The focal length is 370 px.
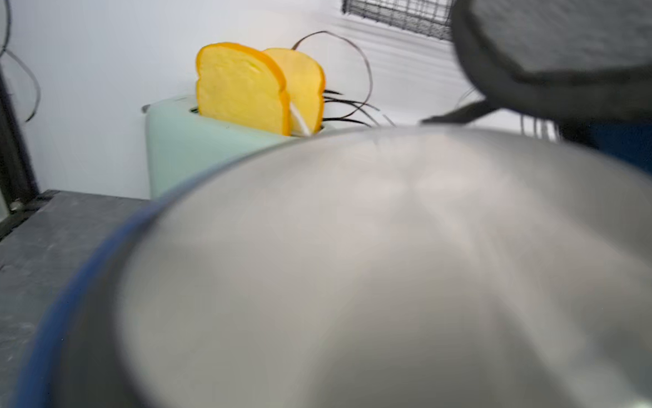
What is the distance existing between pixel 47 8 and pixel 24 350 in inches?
14.87

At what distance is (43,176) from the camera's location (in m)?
0.64

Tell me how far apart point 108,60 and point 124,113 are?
6.6cm

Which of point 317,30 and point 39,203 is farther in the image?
point 39,203

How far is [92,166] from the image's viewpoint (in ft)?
2.08

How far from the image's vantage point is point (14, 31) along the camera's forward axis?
558 millimetres

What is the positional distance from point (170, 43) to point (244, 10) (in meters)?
0.11

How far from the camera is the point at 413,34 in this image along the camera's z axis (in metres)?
0.53

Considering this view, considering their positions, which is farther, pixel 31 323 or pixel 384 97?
pixel 384 97

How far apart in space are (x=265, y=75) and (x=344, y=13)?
16.3cm

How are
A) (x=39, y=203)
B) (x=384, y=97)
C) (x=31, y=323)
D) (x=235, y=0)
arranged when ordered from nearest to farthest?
(x=31, y=323), (x=235, y=0), (x=384, y=97), (x=39, y=203)

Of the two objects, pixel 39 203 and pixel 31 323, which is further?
pixel 39 203

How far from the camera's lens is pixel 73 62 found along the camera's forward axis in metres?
0.57

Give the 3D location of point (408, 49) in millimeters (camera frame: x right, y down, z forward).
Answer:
(125, -210, 540)

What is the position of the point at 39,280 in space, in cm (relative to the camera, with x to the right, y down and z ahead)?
(-30.0, 7.9, 47.7)

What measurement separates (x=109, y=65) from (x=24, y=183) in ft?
0.68

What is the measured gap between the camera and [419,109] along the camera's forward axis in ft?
1.91

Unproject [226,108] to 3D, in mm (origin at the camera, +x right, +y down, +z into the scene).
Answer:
(-106, -101, 468)

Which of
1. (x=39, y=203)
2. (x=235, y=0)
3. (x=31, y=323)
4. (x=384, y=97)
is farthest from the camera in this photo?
(x=39, y=203)

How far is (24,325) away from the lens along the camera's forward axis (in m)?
0.43

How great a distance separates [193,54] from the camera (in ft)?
1.83

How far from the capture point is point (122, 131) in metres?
0.61

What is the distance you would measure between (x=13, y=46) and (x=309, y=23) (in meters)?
0.36
